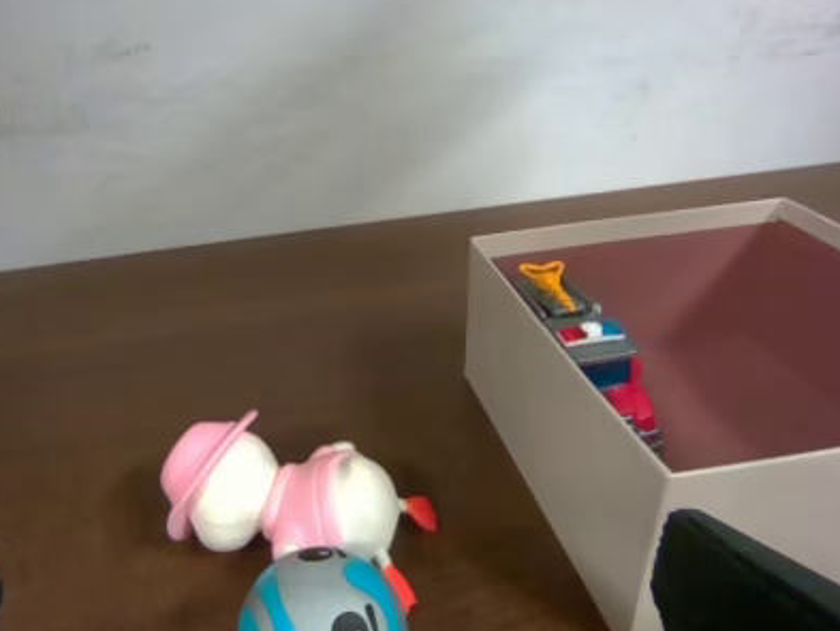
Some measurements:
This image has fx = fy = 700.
Rejecting the object shown higher in the frame, which of the blue-and-grey ball toy at (321, 617) or the pink toy at (321, 503) would be chosen?
the blue-and-grey ball toy

If a hook dragged the box at (826, 354) horizontally until it reached the nearer side edge of the picture, would it move left or right?
right

Scanning this photo from bottom to top, which do you reach first, the blue-and-grey ball toy at (321, 617) or the pink toy at (321, 503)?
the blue-and-grey ball toy

